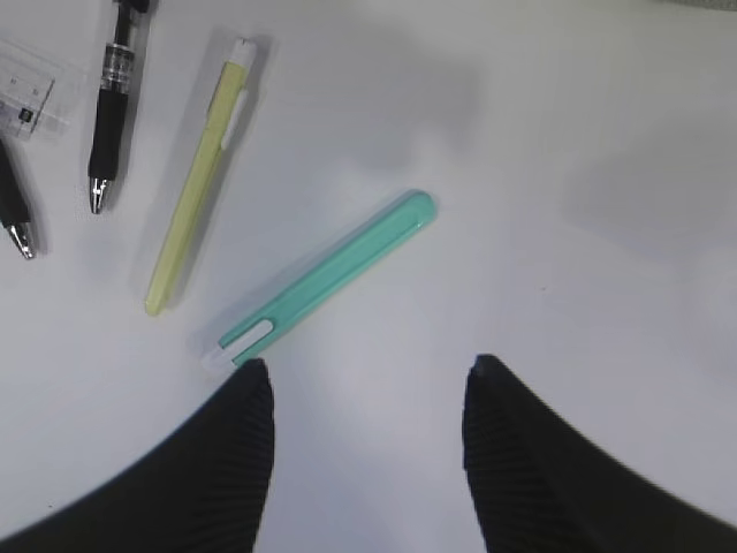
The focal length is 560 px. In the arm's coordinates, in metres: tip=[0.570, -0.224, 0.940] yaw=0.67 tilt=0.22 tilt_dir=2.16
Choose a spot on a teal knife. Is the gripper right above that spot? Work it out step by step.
Teal knife: pixel (328, 278)
Spot straight below the gripper: (353, 247)
Gap right in the image ≈ -0.013 m
Gap up in the image ≈ -0.014 m
Image right, in the arm's axes = (cos(yaw), sin(yaw)) = (cos(0.67), sin(0.67)) = (0.784, 0.621)
Image up, in the arm's axes = (-sin(yaw), cos(yaw)) = (-0.621, 0.784)
Move = gap right × image right + gap up × image up = -0.013 × (0.784, 0.621) + (-0.014) × (-0.621, 0.784) = (-0.001, -0.019) m
Target = tip + move = (0.570, -0.224) + (-0.001, -0.019) = (0.569, -0.243) m
Length of the move = √((-0.001)² + (-0.019)²) = 0.019 m
Lined up (within 0.02 m)? 0.019 < 0.02, so yes
